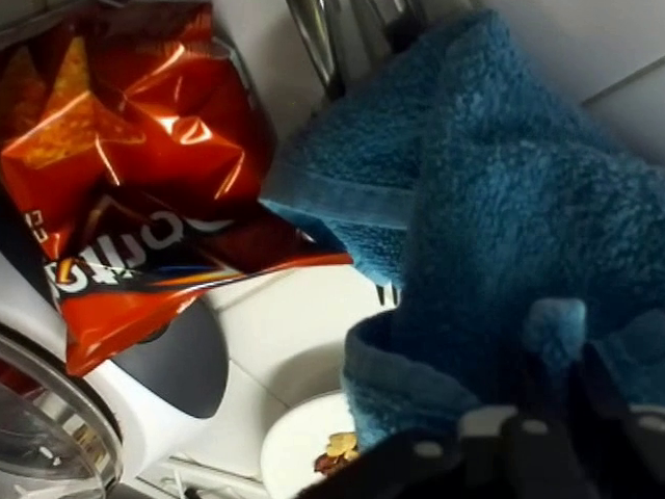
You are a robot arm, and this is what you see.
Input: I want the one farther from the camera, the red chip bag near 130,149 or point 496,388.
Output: The red chip bag near 130,149
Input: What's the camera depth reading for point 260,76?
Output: ~28.2 centimeters
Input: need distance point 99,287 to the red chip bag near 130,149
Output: ~5.0 centimeters
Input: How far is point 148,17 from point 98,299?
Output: ~10.0 centimeters
